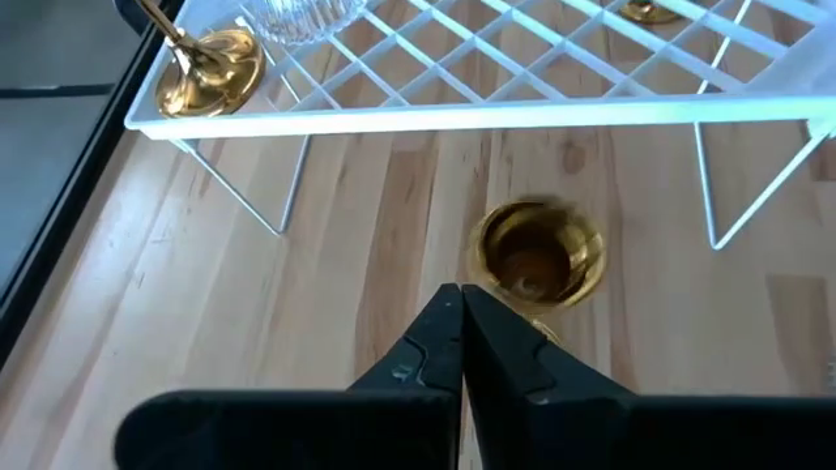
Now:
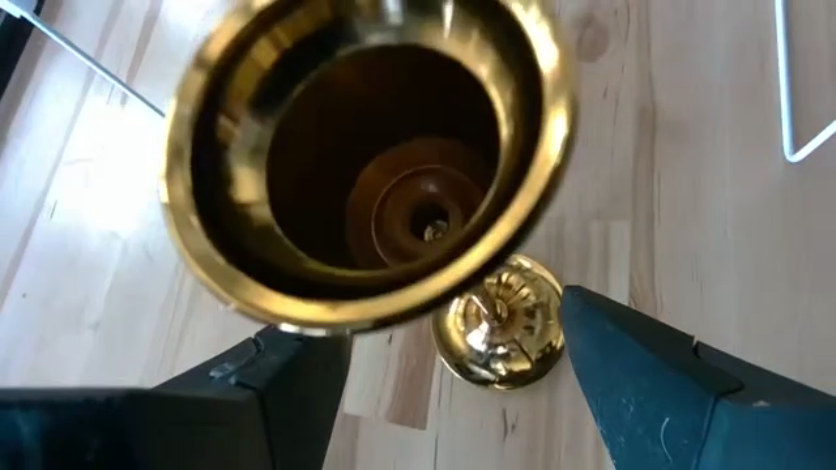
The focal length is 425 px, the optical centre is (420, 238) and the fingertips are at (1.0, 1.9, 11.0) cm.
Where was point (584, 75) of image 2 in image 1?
[569, 183]
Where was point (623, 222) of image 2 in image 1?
[603, 293]
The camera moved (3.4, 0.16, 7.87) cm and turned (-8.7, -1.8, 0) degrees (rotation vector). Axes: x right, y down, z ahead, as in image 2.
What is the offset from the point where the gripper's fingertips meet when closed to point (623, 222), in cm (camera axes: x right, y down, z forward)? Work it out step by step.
Match in image 1: (603, 293)
Lens distortion: small
Without the rotation = (603, 293) rotated by (8.7, 1.8, 0) degrees = (618, 228)
Disparity in y = 228 − 222 = 6 px, too small to triangulate
Estimated depth ≈ 21.5 cm
Right of the camera = (x − centre x) × depth / focal length = (623 − 420) × 21.5 / 425 = 10.3 cm
Down from the camera = (y − centre y) × depth / focal length = (222 − 238) × 21.5 / 425 = -0.8 cm
Offset = (right, down, depth) − fingertips = (10.3, -0.8, 21.5) − (1.0, 1.9, 11.0) = (9.3, -2.7, 10.5) cm
Between the fingers? no
